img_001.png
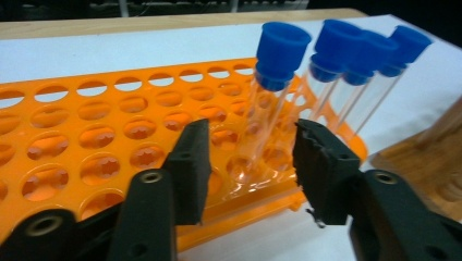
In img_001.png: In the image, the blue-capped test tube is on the right.
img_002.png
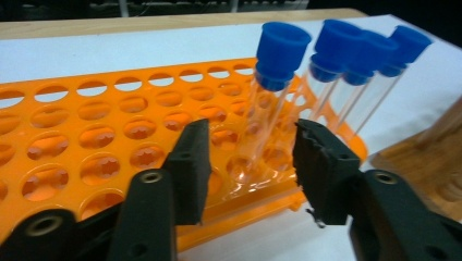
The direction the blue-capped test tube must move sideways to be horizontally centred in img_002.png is left.
